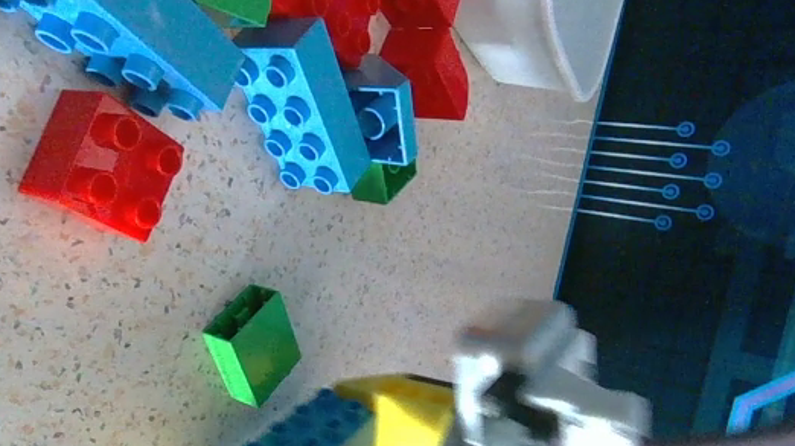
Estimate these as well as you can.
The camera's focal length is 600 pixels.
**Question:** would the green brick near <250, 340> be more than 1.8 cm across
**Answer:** Yes.

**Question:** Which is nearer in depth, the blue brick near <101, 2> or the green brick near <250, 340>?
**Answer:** The closer one is the blue brick.

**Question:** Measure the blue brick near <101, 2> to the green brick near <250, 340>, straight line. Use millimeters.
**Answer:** I get 130 mm.

